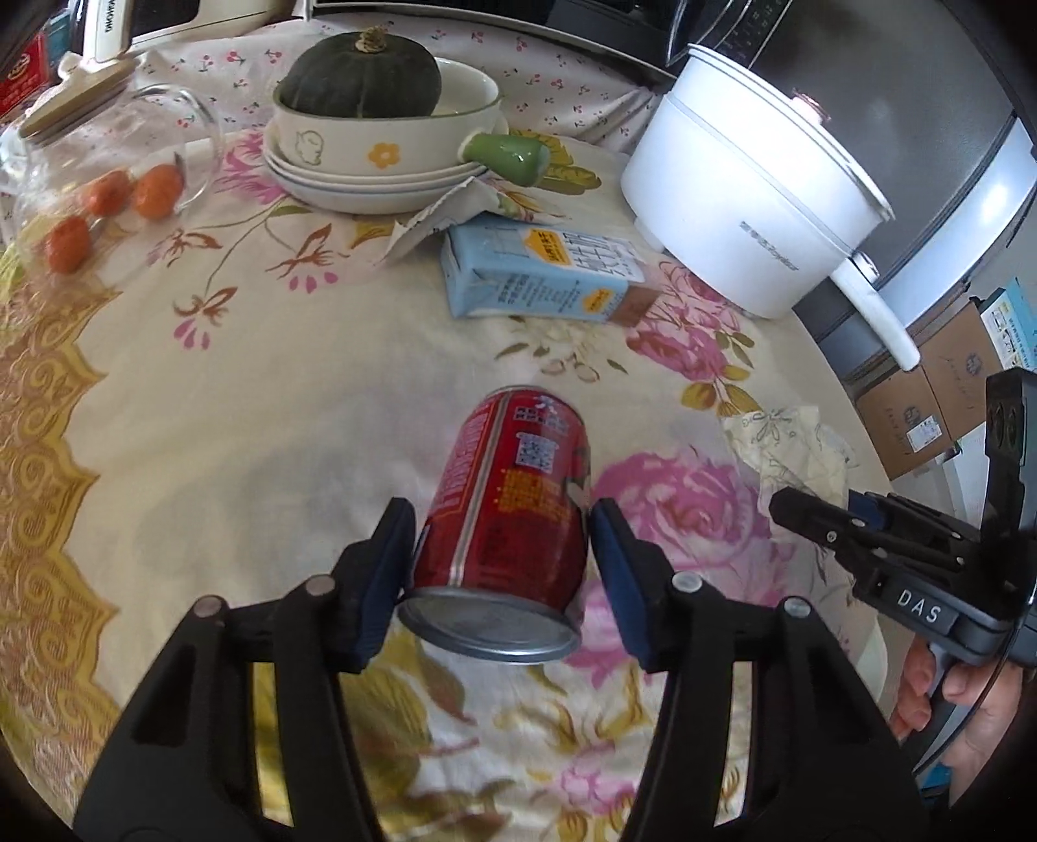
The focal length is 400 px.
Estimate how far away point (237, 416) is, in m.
0.144
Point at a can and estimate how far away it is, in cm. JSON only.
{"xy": [502, 545], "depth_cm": 9.0}
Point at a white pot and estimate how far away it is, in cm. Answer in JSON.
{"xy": [736, 179], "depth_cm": 21.1}
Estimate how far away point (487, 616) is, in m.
0.088
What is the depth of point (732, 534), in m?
0.189
